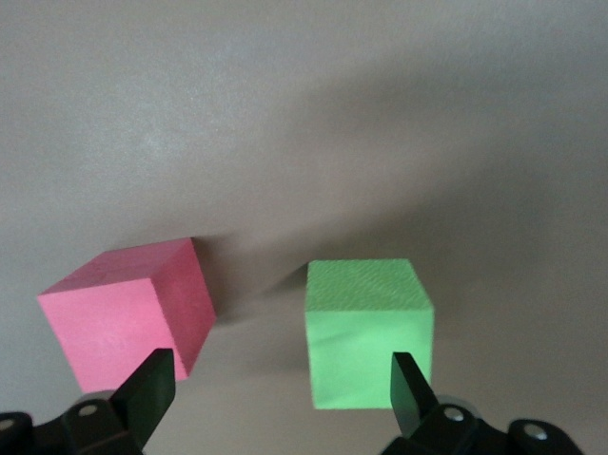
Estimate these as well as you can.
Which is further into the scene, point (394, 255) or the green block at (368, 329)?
point (394, 255)
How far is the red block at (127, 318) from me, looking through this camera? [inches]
7.0 in
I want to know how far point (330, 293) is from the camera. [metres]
0.190 m
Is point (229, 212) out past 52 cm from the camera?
no
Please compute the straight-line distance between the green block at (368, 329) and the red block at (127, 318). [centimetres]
11.7 cm
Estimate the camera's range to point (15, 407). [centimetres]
27.4 cm
